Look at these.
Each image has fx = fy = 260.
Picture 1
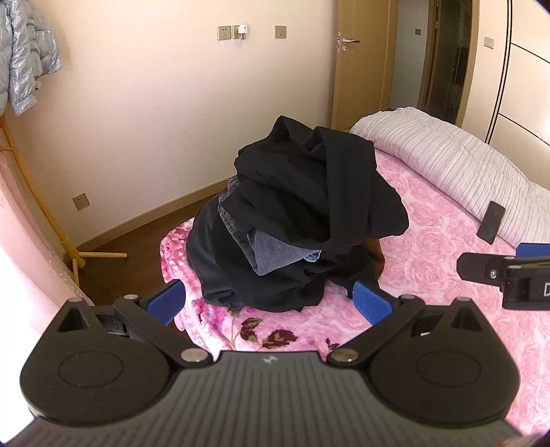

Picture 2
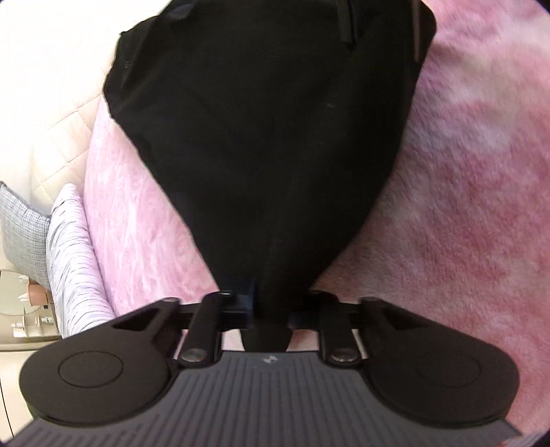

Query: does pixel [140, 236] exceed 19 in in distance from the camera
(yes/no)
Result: No
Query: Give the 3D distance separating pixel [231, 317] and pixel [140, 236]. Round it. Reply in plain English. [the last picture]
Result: My estimate is 10 in.
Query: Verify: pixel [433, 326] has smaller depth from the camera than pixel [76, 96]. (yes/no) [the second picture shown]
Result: Yes
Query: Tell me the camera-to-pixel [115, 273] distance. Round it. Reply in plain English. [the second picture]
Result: 16 in or so.
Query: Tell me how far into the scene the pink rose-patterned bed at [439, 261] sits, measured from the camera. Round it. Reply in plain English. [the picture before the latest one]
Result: It's 26 in away.
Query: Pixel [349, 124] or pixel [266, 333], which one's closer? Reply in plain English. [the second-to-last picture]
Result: The nearer one is pixel [266, 333].
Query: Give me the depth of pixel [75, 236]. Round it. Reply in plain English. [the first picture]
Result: Depth: 47 in.
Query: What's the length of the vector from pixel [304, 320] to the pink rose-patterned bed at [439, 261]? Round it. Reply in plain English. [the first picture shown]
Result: Just about 19 in.
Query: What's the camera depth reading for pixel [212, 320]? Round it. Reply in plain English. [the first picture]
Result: Around 20 in.
